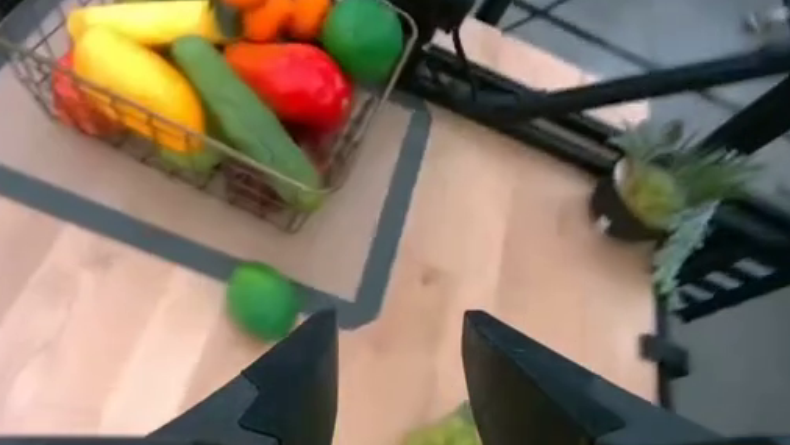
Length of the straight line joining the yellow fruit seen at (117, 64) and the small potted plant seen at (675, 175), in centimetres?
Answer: About 53.4 centimetres
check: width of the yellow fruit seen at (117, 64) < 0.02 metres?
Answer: No
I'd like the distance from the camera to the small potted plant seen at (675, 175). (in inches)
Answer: About 20.7 inches
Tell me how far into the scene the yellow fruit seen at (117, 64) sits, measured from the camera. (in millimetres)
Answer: About 359 millimetres
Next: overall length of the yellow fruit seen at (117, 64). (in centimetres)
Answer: About 10.9 centimetres
